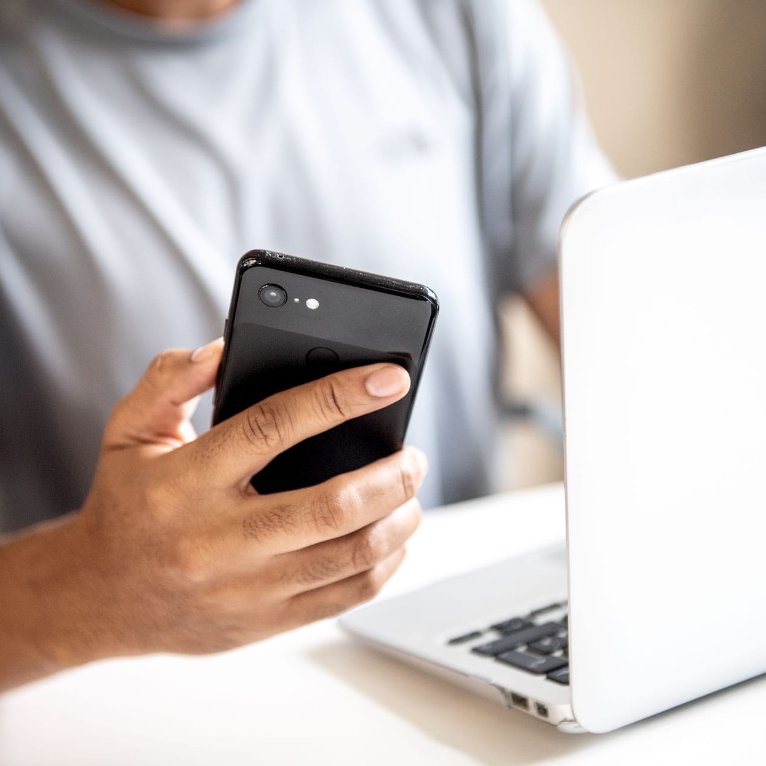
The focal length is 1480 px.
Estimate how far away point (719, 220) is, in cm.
48.9
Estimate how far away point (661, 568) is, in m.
0.507
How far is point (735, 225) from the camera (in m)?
0.492
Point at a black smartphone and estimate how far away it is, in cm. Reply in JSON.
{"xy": [319, 344], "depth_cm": 53.1}
